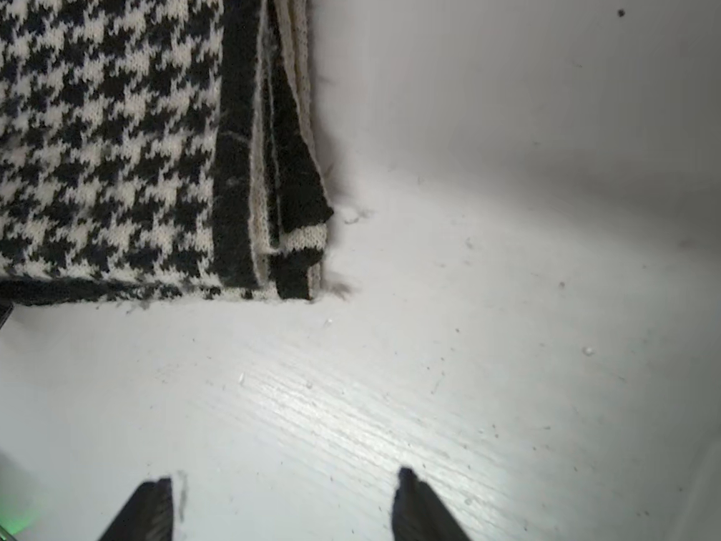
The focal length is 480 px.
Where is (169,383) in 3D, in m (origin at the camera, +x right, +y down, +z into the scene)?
(-0.107, 0.059, 0.258)

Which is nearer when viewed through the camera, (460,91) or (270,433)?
(460,91)

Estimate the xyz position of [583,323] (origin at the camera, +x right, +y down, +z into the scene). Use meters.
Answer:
(0.082, 0.018, 0.203)

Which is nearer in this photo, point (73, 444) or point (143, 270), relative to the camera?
point (143, 270)

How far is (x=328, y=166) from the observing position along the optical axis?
0.734 ft

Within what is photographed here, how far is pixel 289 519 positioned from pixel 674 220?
0.204m

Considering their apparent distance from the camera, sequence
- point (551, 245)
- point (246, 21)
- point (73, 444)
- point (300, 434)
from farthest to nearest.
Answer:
1. point (73, 444)
2. point (300, 434)
3. point (551, 245)
4. point (246, 21)

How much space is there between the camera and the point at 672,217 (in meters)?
0.193

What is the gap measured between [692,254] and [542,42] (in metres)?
0.089

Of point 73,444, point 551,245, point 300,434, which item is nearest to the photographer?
point 551,245

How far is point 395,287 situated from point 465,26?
4.18 inches

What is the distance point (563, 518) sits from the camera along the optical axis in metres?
0.212

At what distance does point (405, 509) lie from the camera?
0.303ft

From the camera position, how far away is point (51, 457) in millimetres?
289

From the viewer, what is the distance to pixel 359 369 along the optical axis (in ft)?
0.750

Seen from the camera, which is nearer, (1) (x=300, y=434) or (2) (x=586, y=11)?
(2) (x=586, y=11)

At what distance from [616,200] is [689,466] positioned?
0.298 feet

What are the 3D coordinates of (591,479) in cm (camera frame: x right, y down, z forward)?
(8.5, 7.3, 20.8)

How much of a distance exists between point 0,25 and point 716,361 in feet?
1.133

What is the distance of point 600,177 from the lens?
19.7 centimetres

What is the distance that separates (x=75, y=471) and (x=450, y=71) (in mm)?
302

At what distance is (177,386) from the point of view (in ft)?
0.845

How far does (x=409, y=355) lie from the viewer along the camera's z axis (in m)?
0.222
